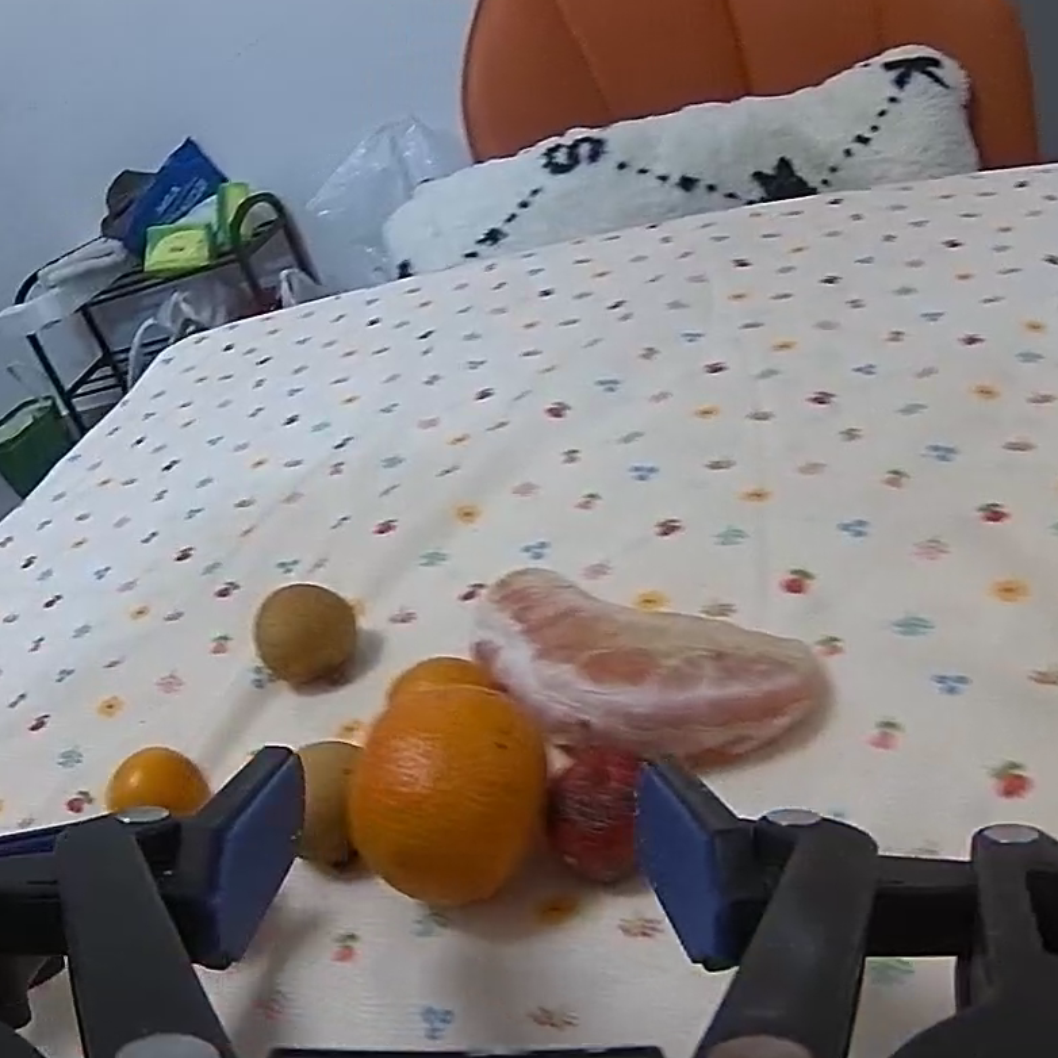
The width of the kiwi at (306, 628) is 28 mm.
For the peeled segment at (690, 689) versus the kiwi at (306, 628), closer to the camera is the peeled segment.
